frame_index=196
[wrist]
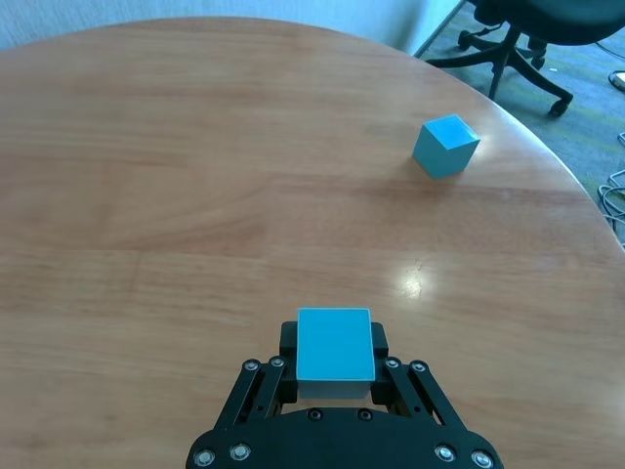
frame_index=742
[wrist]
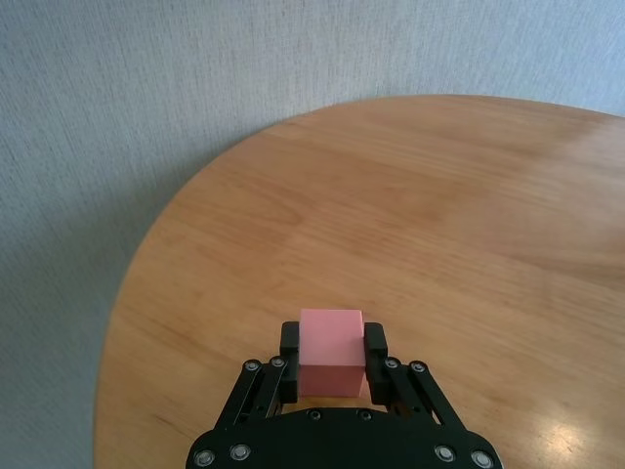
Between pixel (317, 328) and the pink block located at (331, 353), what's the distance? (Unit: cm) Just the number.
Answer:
1.4
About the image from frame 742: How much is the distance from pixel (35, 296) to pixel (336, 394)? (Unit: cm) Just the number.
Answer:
33.5
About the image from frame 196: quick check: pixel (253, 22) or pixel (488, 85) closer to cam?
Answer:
pixel (253, 22)
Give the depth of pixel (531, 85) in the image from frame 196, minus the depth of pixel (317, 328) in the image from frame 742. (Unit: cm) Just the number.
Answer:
160.0
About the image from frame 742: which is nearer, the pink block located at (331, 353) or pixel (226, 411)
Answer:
pixel (226, 411)
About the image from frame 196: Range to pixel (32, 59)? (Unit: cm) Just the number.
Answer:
35.7
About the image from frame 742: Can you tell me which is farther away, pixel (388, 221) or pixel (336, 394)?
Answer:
pixel (388, 221)
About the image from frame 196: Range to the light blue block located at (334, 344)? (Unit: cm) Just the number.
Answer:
14.3
